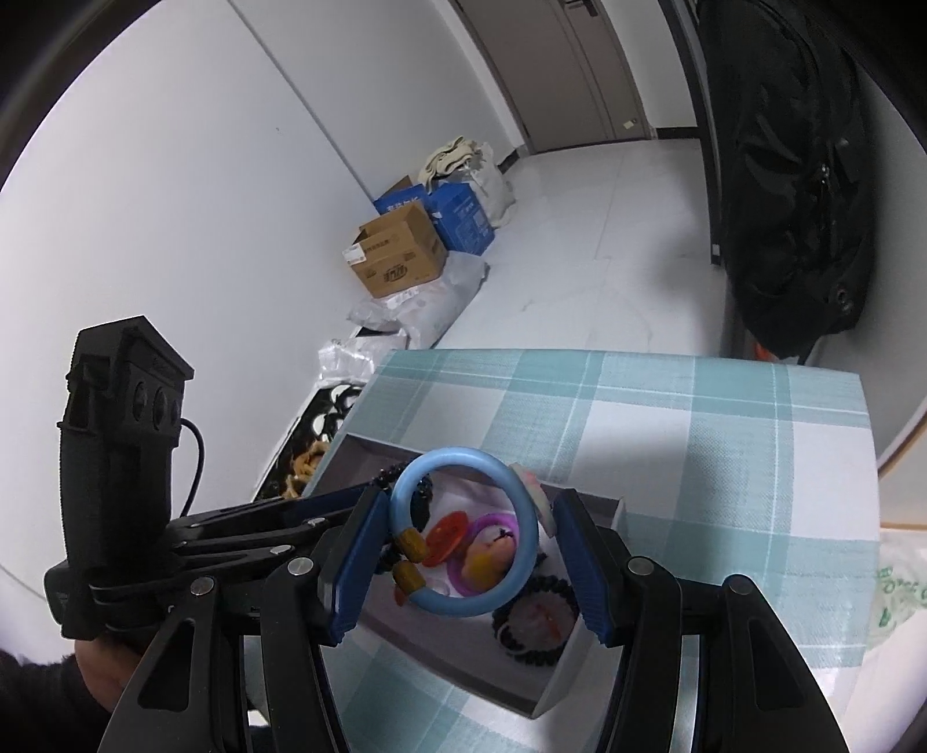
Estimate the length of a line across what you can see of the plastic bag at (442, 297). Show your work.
Real span ~ 39.3 cm
Edges: (383, 331), (485, 273)
Span in pixels = sqrt((485 - 383)**2 + (331 - 273)**2) = 117 px
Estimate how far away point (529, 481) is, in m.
0.114
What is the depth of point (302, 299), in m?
1.012
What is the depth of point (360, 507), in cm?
10.3
